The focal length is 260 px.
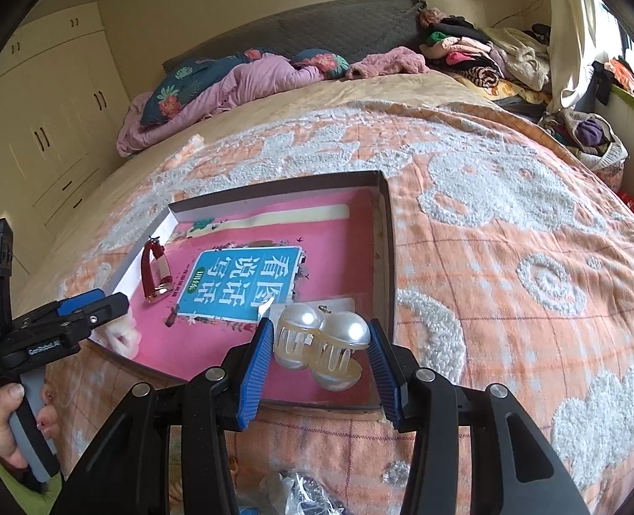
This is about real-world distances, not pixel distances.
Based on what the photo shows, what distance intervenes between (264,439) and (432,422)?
0.13 metres

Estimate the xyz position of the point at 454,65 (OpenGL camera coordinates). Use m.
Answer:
(0.758, 1.071, -0.966)

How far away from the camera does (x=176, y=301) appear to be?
0.23m

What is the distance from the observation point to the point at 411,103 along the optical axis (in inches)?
21.97

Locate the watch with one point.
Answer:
[154, 275]

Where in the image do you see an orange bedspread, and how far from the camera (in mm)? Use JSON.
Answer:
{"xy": [509, 237], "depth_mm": 192}

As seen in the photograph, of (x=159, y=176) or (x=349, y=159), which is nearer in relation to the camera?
(x=349, y=159)

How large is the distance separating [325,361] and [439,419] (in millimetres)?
62

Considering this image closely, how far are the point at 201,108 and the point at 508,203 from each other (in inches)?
58.81

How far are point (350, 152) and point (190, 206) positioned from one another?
0.26 meters

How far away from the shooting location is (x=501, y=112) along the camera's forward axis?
385 mm

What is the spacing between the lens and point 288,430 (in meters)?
0.14

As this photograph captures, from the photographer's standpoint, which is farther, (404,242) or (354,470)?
(404,242)

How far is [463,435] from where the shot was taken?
104mm

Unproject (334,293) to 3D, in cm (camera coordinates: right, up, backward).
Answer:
(1.4, -2.8, -20.1)

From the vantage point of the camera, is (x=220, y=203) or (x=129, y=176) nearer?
(x=220, y=203)

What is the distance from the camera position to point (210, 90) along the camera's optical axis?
1.12 metres

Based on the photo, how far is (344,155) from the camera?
15.11 inches

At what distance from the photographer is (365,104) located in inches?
21.87
